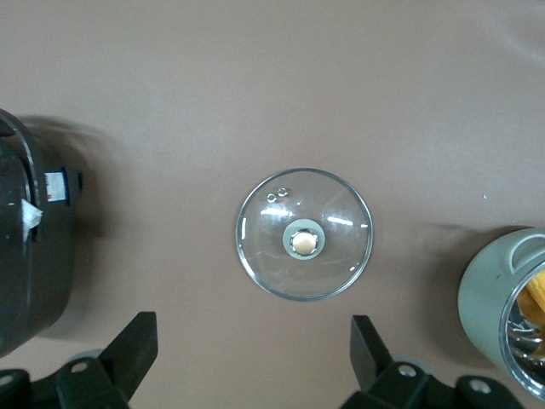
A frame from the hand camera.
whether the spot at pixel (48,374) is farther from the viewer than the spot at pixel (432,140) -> Yep.
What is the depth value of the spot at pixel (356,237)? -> ~586mm.
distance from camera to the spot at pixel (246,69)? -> ~563mm.
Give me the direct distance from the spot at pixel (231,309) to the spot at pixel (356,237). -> ~266mm.
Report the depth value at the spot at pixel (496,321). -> ~462mm.
